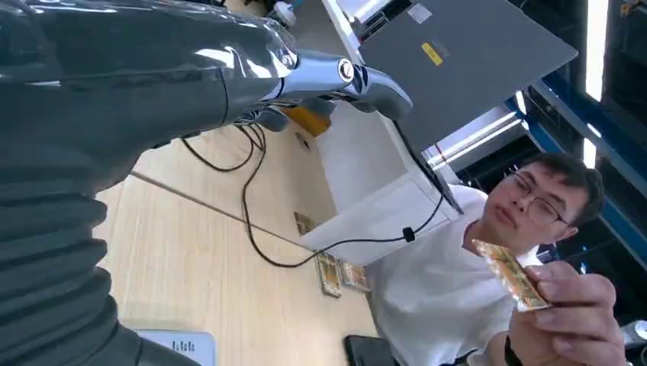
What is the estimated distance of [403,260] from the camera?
0.73 meters

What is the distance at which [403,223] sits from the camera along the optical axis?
0.60 m

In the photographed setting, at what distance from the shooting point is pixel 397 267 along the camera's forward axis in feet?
2.42

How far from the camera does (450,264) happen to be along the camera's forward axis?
69.4cm

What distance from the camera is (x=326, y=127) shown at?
3.102 feet

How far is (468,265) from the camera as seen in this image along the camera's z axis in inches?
26.82

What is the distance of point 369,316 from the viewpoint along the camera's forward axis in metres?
0.66

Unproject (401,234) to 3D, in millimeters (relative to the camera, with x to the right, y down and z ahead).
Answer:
(151, 94, 631)

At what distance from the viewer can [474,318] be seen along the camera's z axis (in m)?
0.66

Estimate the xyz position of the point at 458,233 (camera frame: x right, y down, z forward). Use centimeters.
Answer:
(29.1, 10.4, 70.8)

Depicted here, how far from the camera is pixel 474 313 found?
662 mm
